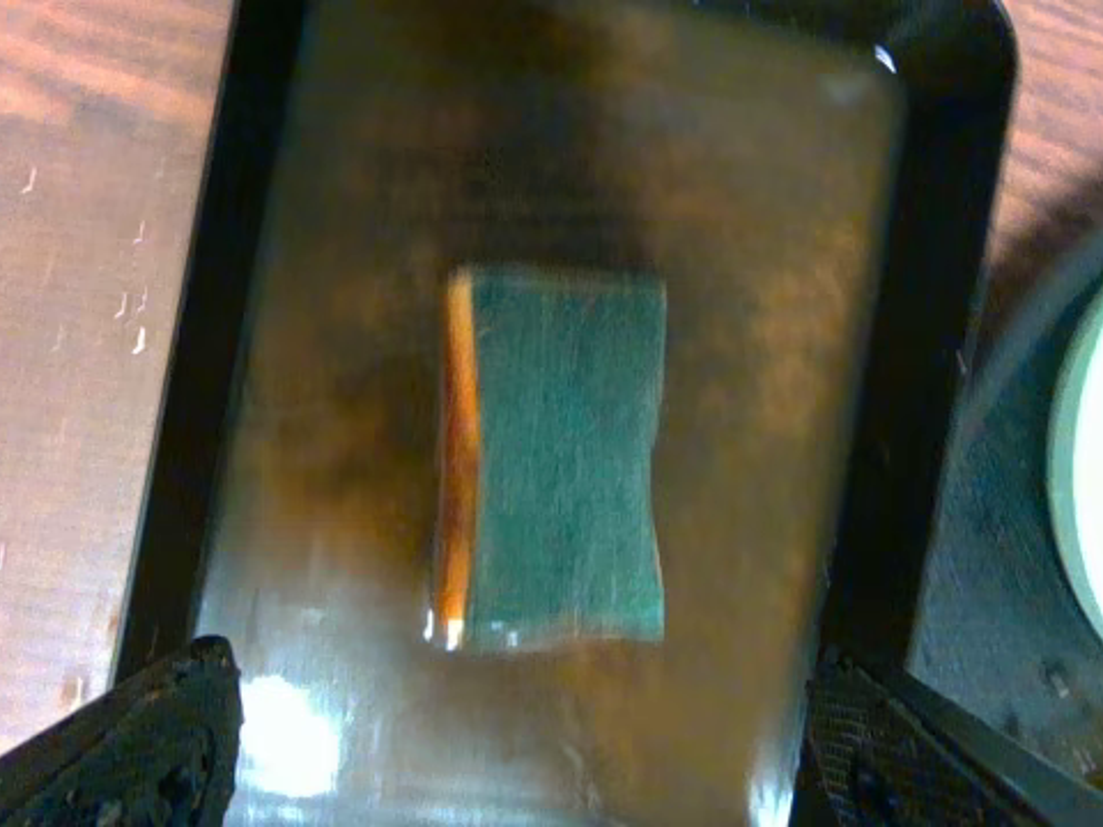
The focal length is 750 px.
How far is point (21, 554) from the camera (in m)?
0.19
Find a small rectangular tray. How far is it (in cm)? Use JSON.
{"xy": [738, 148], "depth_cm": 21.5}
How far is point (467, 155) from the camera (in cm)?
20.1
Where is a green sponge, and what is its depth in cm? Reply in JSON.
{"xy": [554, 348], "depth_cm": 17.7}
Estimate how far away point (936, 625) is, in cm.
23.1
